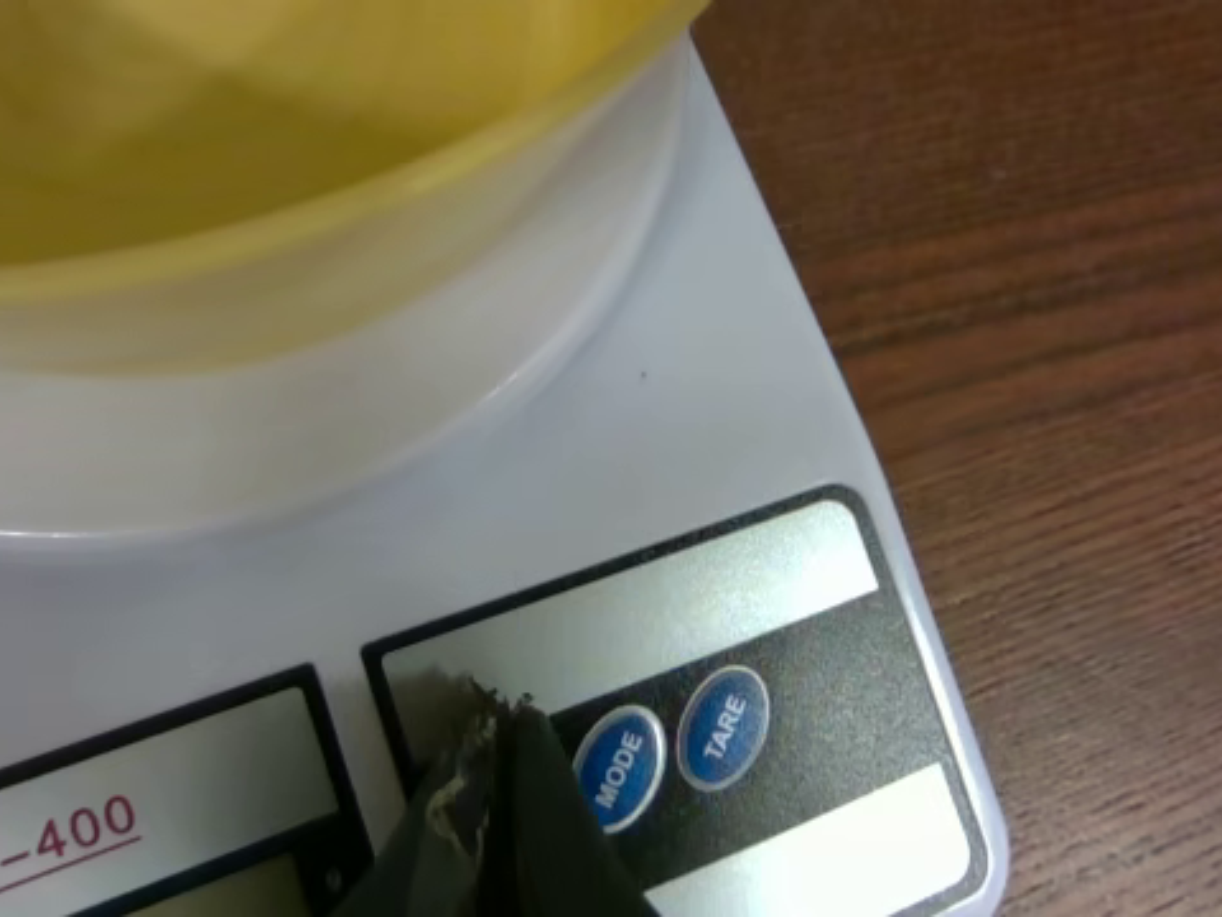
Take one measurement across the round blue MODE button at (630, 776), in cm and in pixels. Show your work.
Actual size ≈ 1.2 cm
Opposite edges: (602, 719), (646, 808)
Size in the image = √((646 − 602)² + (808 − 719)²) = 99 px
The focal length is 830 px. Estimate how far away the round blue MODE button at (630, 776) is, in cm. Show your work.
Distance from the camera = focal length × actual size / size in the image = 830 × 1.2 / 99 = 10.1 cm
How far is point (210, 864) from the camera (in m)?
0.09
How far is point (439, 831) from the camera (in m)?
0.07
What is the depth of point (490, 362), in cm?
9.6
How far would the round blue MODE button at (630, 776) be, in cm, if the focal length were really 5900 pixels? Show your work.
Distance from the camera = focal length × actual size / size in the image = 5900 × 1.2 / 99 = 71.5 cm
